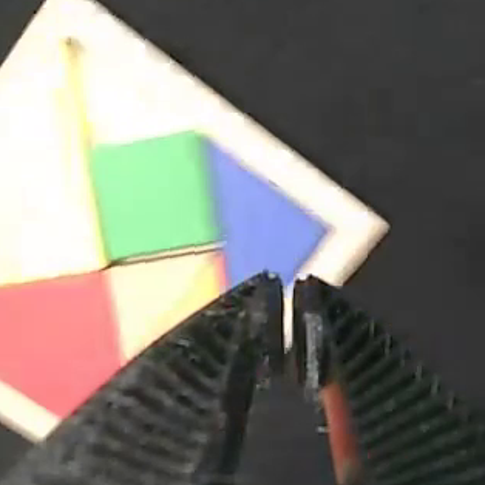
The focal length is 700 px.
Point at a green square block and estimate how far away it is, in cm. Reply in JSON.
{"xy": [149, 181], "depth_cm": 22.4}
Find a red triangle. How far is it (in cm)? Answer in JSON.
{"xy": [42, 335], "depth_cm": 22.7}
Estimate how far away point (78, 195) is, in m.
0.222
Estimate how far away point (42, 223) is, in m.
0.222
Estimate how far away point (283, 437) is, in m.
0.241
